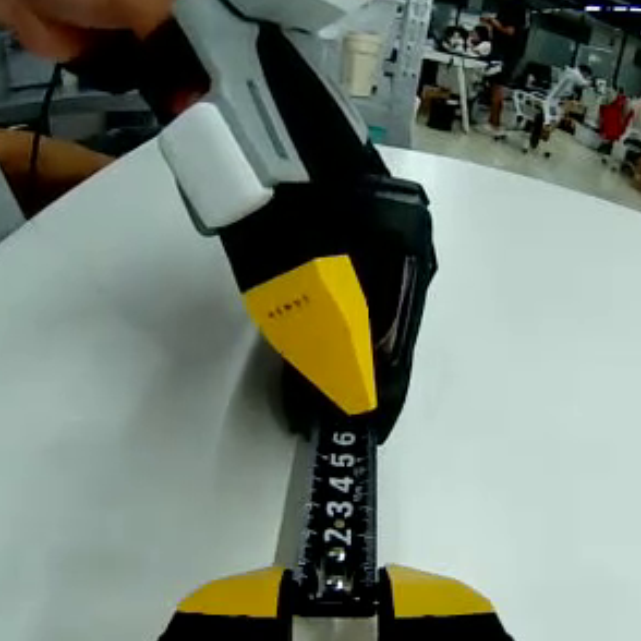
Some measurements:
Operator: What's the depth to the black tape measure (meters)? Tell me briefly.
Robot: Maybe 0.117 m.
Operator: Check whether the width of the black tape measure is under 0.009 m.
Robot: no
